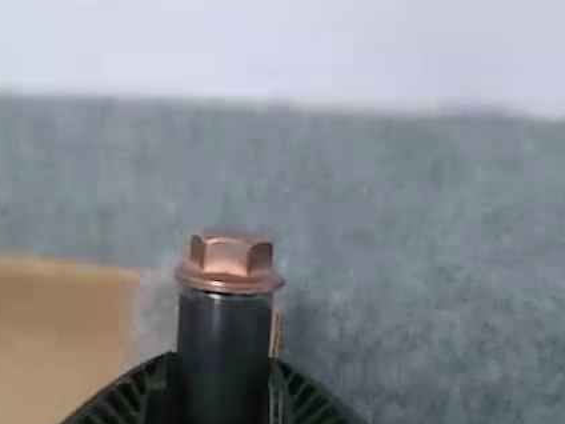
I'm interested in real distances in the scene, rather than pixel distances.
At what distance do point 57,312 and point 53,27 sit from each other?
0.623ft

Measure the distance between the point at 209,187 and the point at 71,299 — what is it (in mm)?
129

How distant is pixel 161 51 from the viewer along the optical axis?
1.286 feet

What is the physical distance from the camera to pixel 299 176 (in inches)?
15.35

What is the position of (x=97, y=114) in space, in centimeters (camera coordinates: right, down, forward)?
(-12.7, -6.7, 41.4)

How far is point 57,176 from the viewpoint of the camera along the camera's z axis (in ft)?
1.253

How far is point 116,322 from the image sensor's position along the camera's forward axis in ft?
0.943

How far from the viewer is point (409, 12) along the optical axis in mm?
380

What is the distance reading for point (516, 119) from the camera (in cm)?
42.0

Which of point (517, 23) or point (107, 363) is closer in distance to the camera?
point (107, 363)

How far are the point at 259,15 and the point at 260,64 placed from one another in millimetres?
35

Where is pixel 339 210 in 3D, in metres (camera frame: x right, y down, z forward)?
(0.035, -0.001, 0.375)

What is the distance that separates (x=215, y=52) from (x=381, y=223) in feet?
0.504

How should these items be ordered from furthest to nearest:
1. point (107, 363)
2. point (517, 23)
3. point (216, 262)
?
point (517, 23), point (107, 363), point (216, 262)

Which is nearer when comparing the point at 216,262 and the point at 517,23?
the point at 216,262

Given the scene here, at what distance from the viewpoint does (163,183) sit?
382 millimetres

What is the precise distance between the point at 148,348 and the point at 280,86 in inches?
8.76

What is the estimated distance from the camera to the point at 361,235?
1.187ft

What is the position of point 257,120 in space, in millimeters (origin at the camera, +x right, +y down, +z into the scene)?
(-17, -63, 416)

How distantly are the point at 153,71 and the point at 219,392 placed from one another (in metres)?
0.326

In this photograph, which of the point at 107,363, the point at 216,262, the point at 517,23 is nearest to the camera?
the point at 216,262

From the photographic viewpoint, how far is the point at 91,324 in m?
0.287
